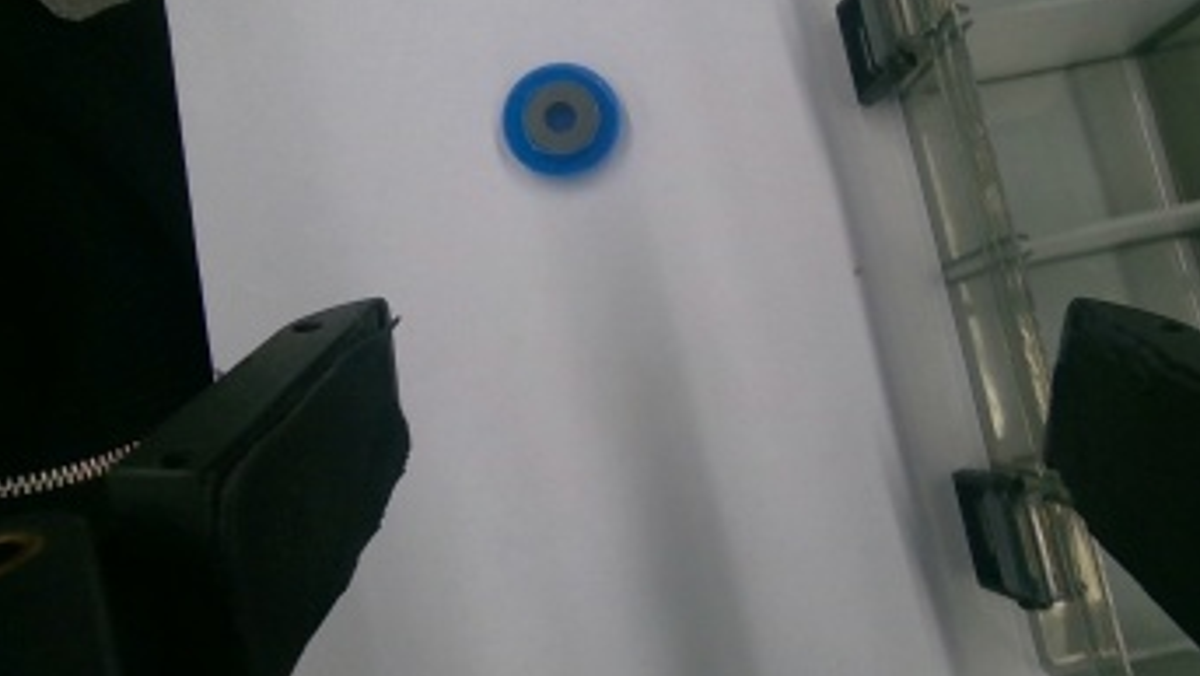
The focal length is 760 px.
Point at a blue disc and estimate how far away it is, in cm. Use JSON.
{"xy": [565, 120], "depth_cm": 18.8}
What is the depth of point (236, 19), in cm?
19.7
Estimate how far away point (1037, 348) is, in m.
0.148
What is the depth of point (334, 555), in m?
0.077
